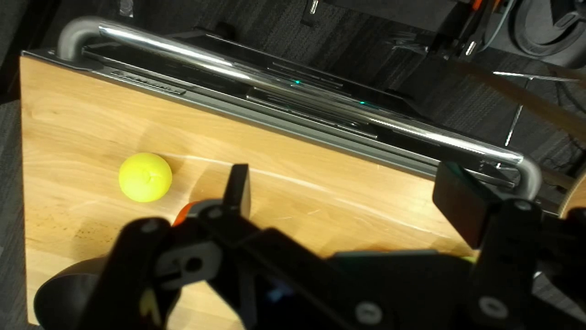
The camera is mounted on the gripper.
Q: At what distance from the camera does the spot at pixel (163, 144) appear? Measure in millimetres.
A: 429
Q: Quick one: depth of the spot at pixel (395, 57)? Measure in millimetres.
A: 1171
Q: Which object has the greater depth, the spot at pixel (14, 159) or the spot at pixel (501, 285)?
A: spot at pixel (14, 159)
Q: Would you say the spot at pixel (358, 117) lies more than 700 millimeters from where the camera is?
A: no
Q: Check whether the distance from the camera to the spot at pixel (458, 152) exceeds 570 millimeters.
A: no
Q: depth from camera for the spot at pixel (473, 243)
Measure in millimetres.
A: 135
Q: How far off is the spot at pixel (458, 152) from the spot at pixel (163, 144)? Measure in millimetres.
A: 389
